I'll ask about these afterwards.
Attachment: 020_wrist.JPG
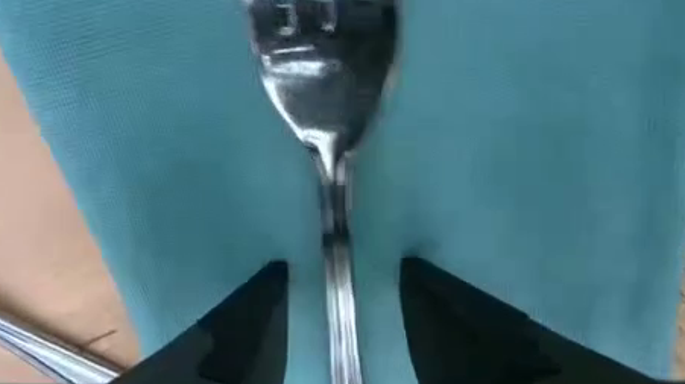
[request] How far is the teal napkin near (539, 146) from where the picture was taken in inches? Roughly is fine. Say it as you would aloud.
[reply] four inches
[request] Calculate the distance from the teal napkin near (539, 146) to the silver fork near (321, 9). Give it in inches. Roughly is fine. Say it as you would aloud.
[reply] two inches
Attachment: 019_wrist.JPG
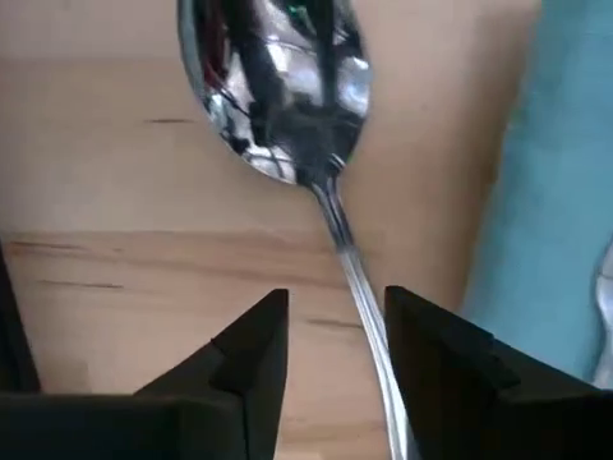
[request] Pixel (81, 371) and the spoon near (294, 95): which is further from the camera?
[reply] pixel (81, 371)
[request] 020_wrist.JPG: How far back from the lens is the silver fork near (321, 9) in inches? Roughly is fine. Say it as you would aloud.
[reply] four inches
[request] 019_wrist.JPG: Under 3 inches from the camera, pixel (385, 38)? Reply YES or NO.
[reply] NO
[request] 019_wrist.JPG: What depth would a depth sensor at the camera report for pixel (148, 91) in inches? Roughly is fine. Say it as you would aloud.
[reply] four inches
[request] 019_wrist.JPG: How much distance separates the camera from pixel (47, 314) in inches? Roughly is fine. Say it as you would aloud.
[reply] five inches
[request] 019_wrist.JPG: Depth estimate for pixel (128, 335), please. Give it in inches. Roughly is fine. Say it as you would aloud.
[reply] five inches
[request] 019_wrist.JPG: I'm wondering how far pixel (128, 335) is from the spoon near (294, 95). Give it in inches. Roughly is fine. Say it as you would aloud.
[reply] four inches
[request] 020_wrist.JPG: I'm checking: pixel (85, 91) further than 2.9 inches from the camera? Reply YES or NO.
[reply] YES
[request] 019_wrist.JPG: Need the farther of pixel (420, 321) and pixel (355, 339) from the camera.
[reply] pixel (355, 339)
